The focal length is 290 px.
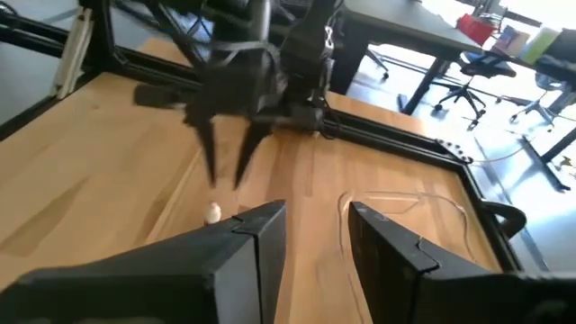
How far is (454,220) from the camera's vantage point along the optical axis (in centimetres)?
49.1

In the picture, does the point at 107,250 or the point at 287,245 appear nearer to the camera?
the point at 107,250

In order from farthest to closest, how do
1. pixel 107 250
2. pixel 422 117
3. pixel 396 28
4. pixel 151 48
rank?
pixel 422 117, pixel 396 28, pixel 151 48, pixel 107 250

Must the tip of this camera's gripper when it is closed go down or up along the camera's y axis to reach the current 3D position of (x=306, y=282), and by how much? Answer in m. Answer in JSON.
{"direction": "down", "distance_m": 0.123}

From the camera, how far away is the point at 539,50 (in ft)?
5.86

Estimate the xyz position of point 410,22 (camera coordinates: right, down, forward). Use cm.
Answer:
(33.9, -40.4, 83.8)

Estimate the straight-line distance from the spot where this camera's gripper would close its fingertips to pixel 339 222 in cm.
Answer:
32.6

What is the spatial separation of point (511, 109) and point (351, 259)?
373.5 centimetres

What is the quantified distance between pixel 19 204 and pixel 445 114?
9.864ft

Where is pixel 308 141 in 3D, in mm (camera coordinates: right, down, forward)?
(27, -37, 544)

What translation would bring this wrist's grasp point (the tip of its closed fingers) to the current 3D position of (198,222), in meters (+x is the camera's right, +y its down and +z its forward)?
(-0.129, 0.057, 0.253)

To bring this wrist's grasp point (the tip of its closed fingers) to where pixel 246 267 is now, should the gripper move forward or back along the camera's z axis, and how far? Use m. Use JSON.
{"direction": "back", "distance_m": 0.050}

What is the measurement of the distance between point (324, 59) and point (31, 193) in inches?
16.80

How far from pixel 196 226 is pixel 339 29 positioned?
0.65 metres

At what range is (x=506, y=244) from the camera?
46.0 cm

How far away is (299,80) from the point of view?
48.9cm

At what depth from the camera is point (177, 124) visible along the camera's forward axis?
483 mm

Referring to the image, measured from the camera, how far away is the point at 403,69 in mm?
3131

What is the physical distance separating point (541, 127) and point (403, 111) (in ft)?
5.65

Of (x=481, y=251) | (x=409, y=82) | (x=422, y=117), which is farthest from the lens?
(x=409, y=82)

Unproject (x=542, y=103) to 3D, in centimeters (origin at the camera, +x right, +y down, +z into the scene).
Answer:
(265.2, -61.6, 307.6)

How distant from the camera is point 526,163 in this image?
2470mm

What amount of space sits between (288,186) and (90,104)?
0.34 meters

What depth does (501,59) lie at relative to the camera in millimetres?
1903

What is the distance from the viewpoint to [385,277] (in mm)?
73

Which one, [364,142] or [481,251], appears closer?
[481,251]
